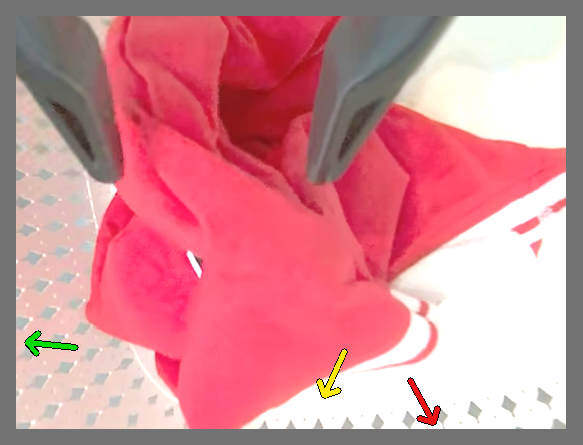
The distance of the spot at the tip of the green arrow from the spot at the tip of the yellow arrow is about 0.130 meters.
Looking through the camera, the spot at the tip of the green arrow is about 0.181 meters away.
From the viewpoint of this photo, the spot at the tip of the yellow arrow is 0.230 meters away.
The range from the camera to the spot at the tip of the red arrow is 0.205 meters.
